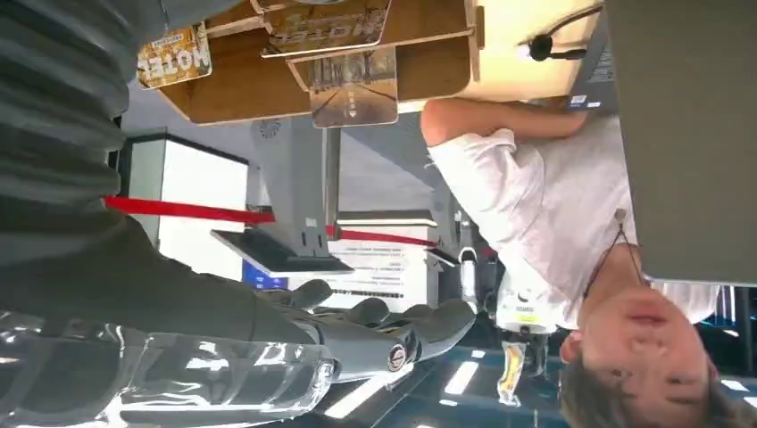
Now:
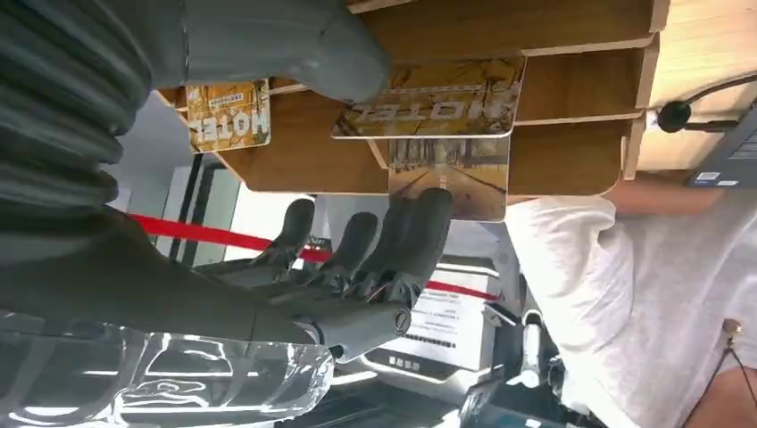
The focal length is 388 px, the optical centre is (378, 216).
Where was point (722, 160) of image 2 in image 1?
[584, 83]
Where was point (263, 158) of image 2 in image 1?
[201, 95]
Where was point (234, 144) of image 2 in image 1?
[180, 78]
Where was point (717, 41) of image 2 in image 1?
out of view
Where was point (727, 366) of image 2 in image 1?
[600, 250]
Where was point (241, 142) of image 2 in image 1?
[186, 75]
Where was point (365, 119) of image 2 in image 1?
[285, 42]
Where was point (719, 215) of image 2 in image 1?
[592, 133]
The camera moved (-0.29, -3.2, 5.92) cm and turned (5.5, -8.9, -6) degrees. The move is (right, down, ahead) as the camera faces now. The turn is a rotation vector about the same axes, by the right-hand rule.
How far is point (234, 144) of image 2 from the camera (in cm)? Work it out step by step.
Same point in image 1: (180, 78)
Lens distortion: small
Without the rotation = (180, 78) rotated by (-5.5, 8.9, 6) degrees = (267, 110)
Shift in y = 110 − 144 = -34 px
Pixels from centre = 110 − 216 = -106 px
Depth = (focal length × move down − pixels from centre × move ahead) ÷ shift = (388 × (-3.2) − (-106) × 5.92) ÷ (-34) = (-1241.6 − (-627.52)) ÷ (-34) = -614.08 ÷ (-34) = 18.1 cm
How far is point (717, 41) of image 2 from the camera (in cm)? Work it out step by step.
Same point in image 1: out of view, so can't triangulate
Depth by eye ≈ 24.0 cm
